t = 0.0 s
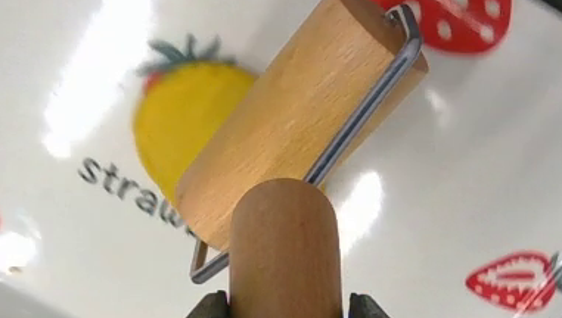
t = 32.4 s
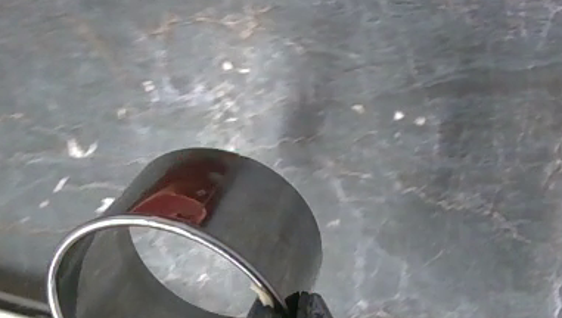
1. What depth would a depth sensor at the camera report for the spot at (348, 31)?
211 millimeters.
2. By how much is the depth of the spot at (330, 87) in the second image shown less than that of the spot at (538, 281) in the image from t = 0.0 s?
65 millimeters.
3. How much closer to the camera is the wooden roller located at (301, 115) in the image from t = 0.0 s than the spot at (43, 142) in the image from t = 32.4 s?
65 millimeters.
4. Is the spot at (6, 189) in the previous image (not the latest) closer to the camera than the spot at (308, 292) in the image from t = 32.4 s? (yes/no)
No.
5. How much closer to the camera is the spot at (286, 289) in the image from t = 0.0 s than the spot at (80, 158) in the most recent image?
130 millimeters.
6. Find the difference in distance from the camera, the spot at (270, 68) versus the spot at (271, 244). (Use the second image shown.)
84 millimeters.
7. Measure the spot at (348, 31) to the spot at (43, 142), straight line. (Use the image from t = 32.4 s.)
128 millimeters.
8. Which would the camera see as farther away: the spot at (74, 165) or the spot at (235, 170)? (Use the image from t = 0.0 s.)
The spot at (74, 165).
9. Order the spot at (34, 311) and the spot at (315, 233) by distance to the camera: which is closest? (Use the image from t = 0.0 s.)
The spot at (315, 233).
